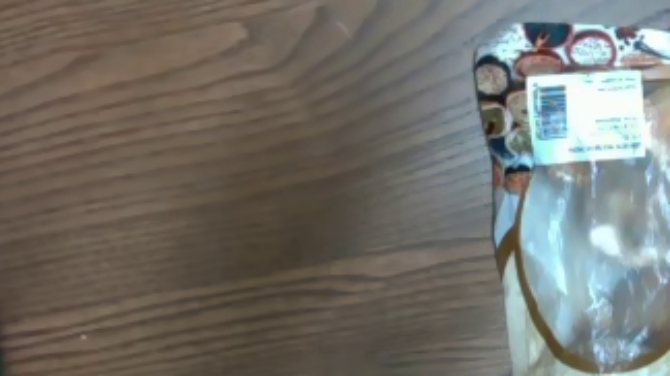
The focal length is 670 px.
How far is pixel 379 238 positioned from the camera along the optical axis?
326mm

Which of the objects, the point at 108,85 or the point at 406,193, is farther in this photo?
the point at 108,85

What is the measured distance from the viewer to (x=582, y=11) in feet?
0.995

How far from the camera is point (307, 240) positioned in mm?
333

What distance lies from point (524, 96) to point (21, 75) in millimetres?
243

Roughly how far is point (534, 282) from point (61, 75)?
249 millimetres

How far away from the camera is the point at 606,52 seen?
278 mm

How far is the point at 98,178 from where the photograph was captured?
34.9 cm

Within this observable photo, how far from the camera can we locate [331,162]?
1.077 ft

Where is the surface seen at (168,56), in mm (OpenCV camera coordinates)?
(-78, -63, 339)

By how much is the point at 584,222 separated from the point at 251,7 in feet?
0.608

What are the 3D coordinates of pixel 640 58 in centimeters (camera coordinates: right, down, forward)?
(13.0, -5.5, 27.1)

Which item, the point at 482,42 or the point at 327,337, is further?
the point at 327,337

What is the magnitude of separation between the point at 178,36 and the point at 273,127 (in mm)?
63

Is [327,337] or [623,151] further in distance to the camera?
[327,337]

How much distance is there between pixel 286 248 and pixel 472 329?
9.9 cm

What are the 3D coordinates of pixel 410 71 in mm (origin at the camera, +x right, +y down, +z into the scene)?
(37, -56, 319)

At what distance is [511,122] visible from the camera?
0.962 ft

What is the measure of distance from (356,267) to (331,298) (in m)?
0.020

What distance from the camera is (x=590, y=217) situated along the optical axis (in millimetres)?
282

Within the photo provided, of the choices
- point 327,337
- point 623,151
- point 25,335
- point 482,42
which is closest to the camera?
point 623,151

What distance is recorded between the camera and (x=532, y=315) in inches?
11.95

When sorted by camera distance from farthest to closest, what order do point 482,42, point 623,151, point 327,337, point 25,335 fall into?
point 25,335, point 327,337, point 482,42, point 623,151
